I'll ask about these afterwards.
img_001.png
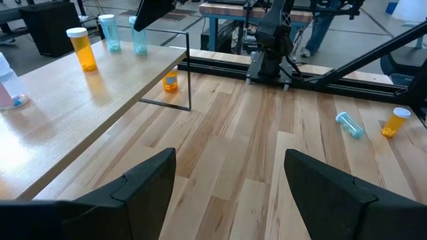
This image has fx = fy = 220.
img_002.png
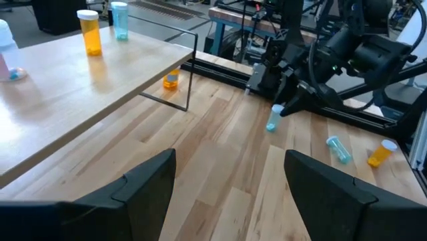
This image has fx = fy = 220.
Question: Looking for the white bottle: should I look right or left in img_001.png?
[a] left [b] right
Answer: [a] left

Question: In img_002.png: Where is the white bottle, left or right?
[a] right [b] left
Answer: [b] left

